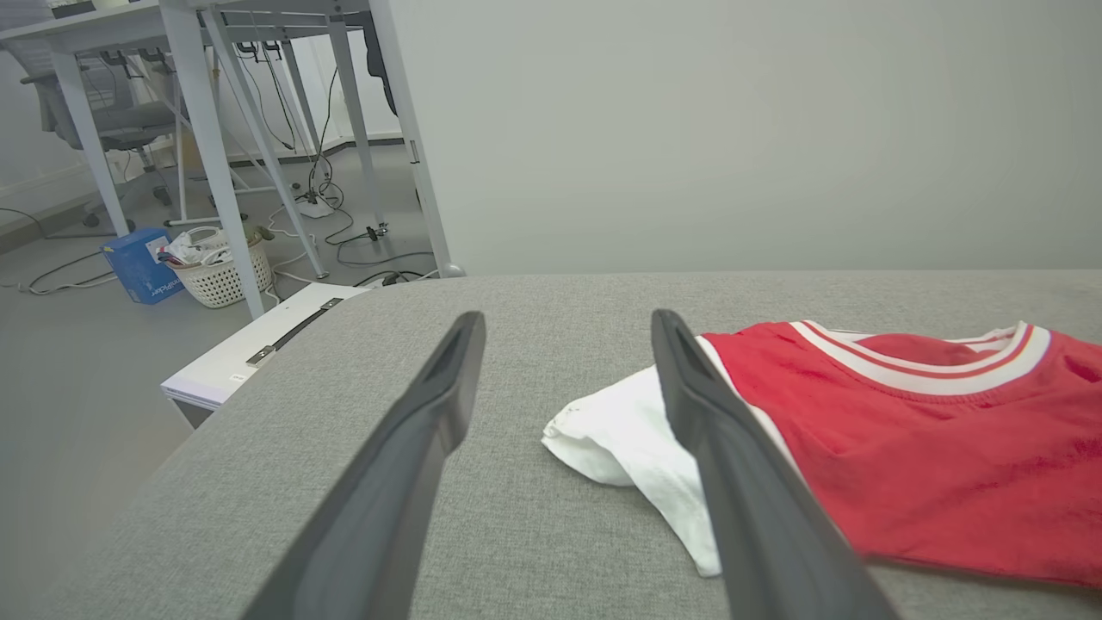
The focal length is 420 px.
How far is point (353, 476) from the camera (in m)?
0.06
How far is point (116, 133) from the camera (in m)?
1.71
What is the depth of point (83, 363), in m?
1.01
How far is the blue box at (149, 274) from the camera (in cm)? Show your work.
Physical span ≈ 21.1 cm
Endpoints: (131, 233), (160, 300)
Span in pixels = √((160 - 131)² + (300 - 233)²) = 73 px
Distance = focal length × physical span / span in pixels = 420 × 21.1 / 73 = 121.4 cm
